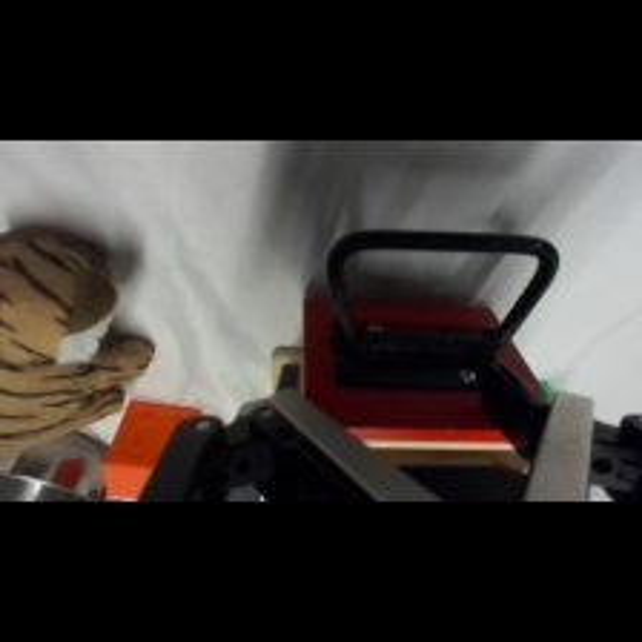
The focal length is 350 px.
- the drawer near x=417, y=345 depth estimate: 16cm
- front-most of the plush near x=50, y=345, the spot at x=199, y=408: the plush near x=50, y=345
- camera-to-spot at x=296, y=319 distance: 22cm
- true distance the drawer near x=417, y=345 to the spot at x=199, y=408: 20cm
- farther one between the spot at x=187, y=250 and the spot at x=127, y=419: the spot at x=127, y=419
